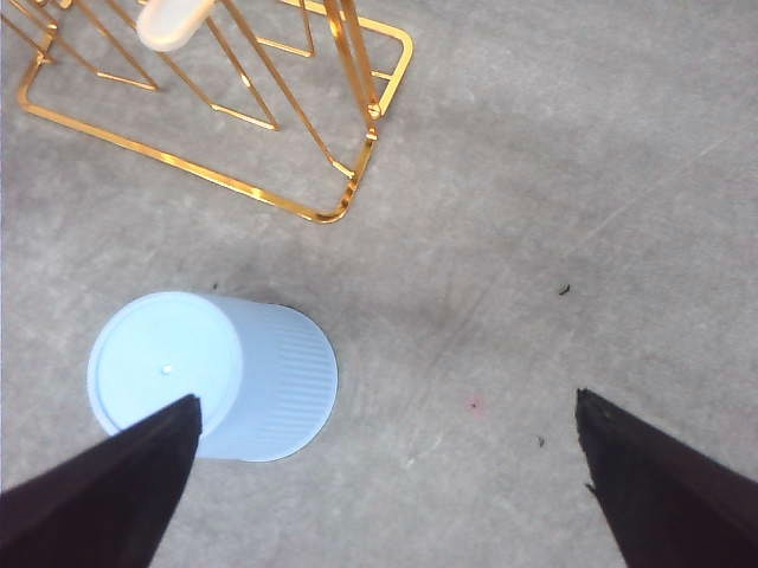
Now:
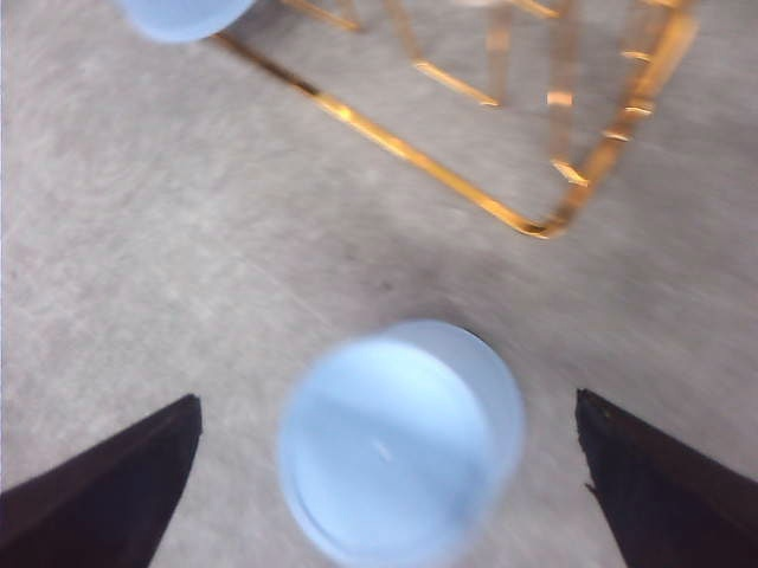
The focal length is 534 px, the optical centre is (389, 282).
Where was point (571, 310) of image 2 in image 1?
[360, 272]
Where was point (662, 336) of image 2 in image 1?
[428, 276]
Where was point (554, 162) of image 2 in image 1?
[330, 164]
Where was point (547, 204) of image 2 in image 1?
[330, 196]
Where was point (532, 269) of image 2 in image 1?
[326, 247]
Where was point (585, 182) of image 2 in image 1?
[353, 174]
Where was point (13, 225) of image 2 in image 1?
out of view
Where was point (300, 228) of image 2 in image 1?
[134, 254]
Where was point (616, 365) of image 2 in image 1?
[399, 305]
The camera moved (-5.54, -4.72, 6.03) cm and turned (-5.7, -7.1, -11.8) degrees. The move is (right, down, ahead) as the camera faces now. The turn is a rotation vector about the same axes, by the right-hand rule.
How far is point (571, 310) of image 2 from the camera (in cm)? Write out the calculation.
Same point in image 1: (360, 272)
Lens distortion: small
Without the rotation = (360, 272) rotated by (5.7, 7.1, 11.8) degrees = (434, 220)
Disparity in x = 434 - 571 = -137 px
Pixels from centre = 434 - 389 = 45 px
Depth = (focal length × move right - pixels from centre × move ahead) / disparity = (534 × (-5.54) - 45 × 6.03) / (-137) = (-2958.36 - 271.35) / (-137) = -3229.71 / (-137) = 23.6 cm
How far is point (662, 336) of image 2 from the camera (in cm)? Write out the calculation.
Same point in image 1: (428, 276)
Lens distortion: small
Without the rotation = (428, 276) rotated by (5.7, 7.1, 11.8) degrees = (501, 238)
Disparity in x = 501 - 662 = -161 px
Pixels from centre = 501 - 389 = 112 px
Depth = (focal length × move right - pixels from centre × move ahead) / disparity = (534 × (-5.54) - 112 × 6.03) / (-161) = (-2958.36 - 675.36) / (-161) = -3633.72 / (-161) = 22.6 cm
